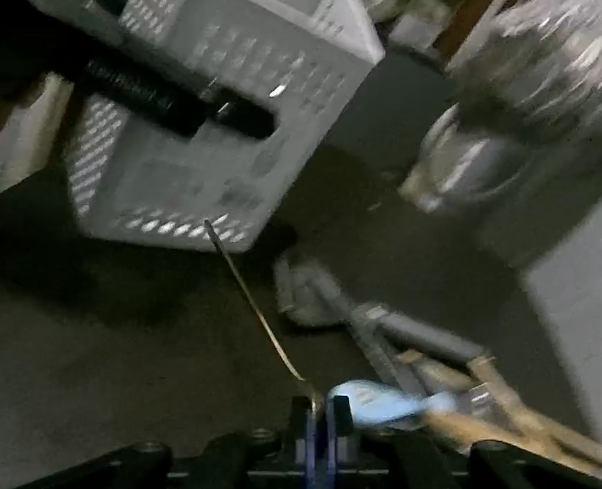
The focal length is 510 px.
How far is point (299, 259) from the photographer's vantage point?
332 millimetres

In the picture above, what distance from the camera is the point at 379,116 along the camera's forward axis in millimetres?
1222

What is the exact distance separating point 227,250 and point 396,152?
1.034 meters

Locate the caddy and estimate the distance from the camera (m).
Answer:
(235, 82), 0.218 m

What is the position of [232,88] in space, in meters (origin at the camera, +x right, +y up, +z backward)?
(-0.029, 0.067, -0.213)

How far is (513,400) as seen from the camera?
0.309 metres

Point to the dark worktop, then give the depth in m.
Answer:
(34, 346), 0.174 m

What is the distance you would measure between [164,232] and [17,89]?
108 millimetres

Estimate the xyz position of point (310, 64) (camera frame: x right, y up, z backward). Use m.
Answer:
(0.004, 0.083, -0.227)

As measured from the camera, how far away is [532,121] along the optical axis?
54.8 cm

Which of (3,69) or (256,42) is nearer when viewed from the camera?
(3,69)

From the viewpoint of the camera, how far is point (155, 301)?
234 millimetres

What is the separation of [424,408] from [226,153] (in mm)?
166

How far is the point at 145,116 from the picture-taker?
0.165 meters

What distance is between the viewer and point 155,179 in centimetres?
23.2

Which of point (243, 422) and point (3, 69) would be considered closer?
point (3, 69)

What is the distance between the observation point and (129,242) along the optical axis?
25.8 cm

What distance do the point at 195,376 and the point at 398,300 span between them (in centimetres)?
20.5

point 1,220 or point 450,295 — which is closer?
point 1,220
